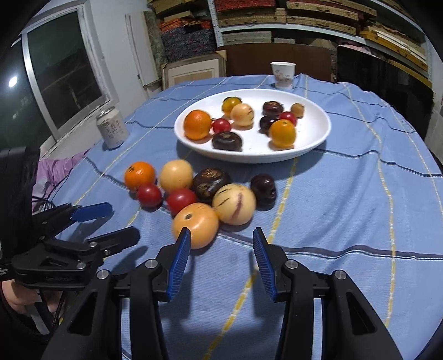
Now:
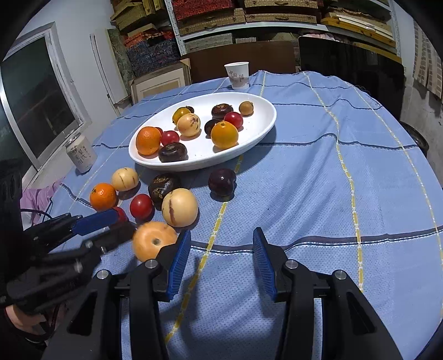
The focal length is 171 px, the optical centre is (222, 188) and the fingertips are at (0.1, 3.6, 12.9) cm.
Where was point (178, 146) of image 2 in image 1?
[235, 136]
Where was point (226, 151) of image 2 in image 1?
[286, 151]
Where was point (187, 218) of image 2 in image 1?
[249, 214]
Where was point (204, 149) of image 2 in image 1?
[259, 144]
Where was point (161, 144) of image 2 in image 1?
[212, 131]
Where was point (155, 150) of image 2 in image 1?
[204, 135]
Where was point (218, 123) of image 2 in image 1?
[279, 121]
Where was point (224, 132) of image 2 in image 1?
[285, 130]
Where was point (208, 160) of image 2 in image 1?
[266, 156]
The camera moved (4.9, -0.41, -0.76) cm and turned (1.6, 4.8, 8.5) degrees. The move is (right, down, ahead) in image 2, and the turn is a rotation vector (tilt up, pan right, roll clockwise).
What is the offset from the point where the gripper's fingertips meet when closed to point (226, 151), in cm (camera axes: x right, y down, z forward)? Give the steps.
Same point in image 1: (286, 151)
Lens distortion: too large to triangulate
Depth ≈ 18.3 cm
Right of the camera = (x - centre x) * depth / focal length = (226 - 222) * 18.3 / 171 = 0.4 cm
Down from the camera = (y - centre y) * depth / focal length = (151 - 188) * 18.3 / 171 = -4.0 cm
From the fingertips = (right, down, depth) - fingertips = (0.4, -4.0, 18.3) - (0.1, 3.6, 12.9) = (0.3, -7.6, 5.4) cm
Between the fingers? no
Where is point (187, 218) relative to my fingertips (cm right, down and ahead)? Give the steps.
Same point in image 1: (249, 214)
Lens distortion: small
Corrected for the turn = (249, 214) rotated by (-1.6, -4.8, -8.5) degrees = (238, 215)
Disparity in x = 238 - 187 = 51 px
Pixels from centre = 238 - 222 = 16 px
Depth = (focal length * move right - pixels from centre * move ahead) / disparity = (171 * 4.9 - 16 * (-0.76)) / 51 = (837.9 - (-12.16)) / 51 = 850.06 / 51 = 16.7 cm
Right of the camera = (x - centre x) * depth / focal length = (187 - 222) * 16.7 / 171 = -3.4 cm
Down from the camera = (y - centre y) * depth / focal length = (218 - 188) * 16.7 / 171 = 2.9 cm
From the fingertips = (right, down, depth) - fingertips = (-3.4, 2.9, 16.7) - (0.1, 3.6, 12.9) = (-3.5, -0.7, 3.8) cm
Between the fingers? no
